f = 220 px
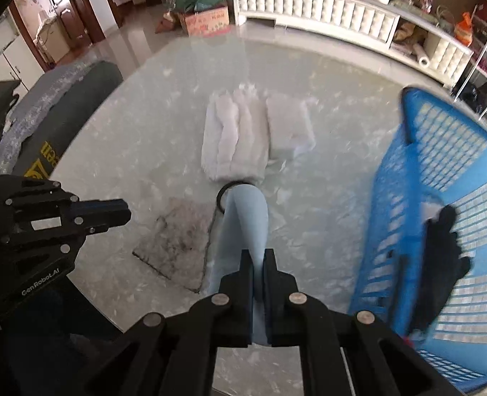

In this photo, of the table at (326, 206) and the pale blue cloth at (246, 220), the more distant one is the table.
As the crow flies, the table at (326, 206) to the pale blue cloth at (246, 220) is 158 mm.
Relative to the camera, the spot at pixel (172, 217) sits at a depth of 249 mm.
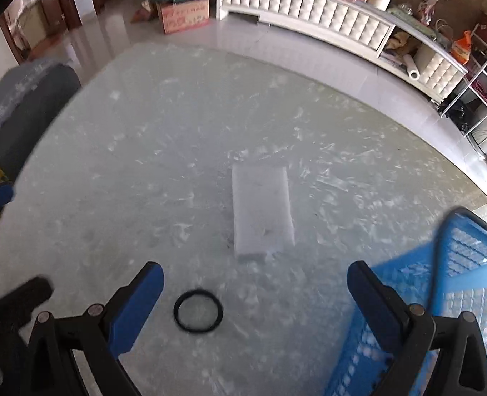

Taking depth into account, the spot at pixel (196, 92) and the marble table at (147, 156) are 112 mm apart.
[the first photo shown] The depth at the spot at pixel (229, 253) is 115 mm.
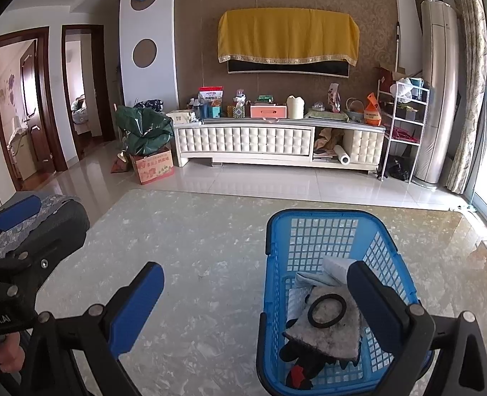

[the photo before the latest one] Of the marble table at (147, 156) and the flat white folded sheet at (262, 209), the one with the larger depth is the marble table.
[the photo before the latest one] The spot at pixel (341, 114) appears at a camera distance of 269 mm.
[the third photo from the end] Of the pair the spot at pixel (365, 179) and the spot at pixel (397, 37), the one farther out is the spot at pixel (397, 37).
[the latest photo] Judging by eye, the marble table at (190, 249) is 470 mm from the camera.
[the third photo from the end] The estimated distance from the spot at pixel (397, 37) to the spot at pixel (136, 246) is 1895 mm.
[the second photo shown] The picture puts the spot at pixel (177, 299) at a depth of 173 mm.
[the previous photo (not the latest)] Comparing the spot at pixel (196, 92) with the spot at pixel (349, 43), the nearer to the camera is the spot at pixel (196, 92).
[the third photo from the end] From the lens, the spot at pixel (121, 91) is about 376 mm away.
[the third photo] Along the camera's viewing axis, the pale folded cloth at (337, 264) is 270 mm out.
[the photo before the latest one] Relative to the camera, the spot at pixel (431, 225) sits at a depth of 214 mm.
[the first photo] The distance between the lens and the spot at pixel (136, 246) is 237 mm.
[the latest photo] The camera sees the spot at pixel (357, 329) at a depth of 194 mm.
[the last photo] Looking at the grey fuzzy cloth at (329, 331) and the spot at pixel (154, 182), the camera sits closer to the grey fuzzy cloth at (329, 331).
